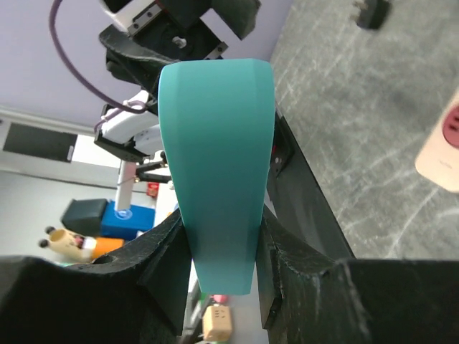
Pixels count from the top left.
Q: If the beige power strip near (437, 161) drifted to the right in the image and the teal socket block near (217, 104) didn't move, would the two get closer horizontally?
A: No.
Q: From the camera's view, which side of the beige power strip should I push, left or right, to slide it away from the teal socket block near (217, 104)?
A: Left.
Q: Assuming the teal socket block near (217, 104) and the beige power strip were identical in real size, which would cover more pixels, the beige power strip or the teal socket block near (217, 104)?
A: The teal socket block.
